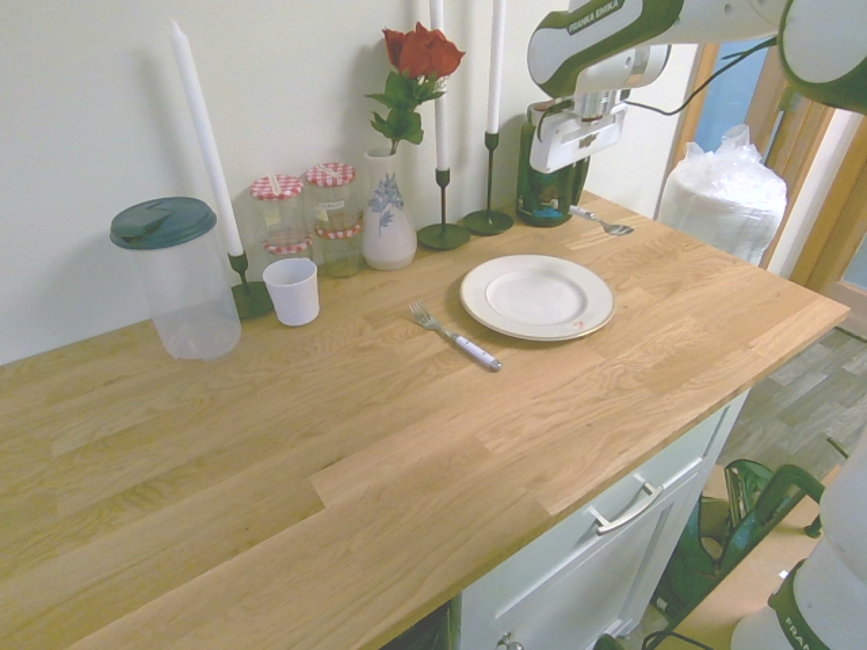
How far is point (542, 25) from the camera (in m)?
0.64
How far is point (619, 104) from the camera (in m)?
0.82
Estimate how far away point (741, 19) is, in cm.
46.1
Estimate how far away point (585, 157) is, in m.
0.86
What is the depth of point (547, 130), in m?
0.76
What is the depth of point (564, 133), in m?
0.79
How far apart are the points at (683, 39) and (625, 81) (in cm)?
15.9
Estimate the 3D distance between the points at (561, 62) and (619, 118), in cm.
28.3
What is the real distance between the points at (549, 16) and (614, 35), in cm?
12.6
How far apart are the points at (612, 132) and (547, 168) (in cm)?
16.0
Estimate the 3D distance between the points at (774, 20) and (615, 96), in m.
0.35
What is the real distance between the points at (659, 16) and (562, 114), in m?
0.29
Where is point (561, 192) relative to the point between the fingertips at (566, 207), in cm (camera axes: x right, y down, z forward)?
-1.6, -1.9, -2.7
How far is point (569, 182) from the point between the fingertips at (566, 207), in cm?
6.1
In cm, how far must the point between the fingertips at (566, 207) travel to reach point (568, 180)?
6.5
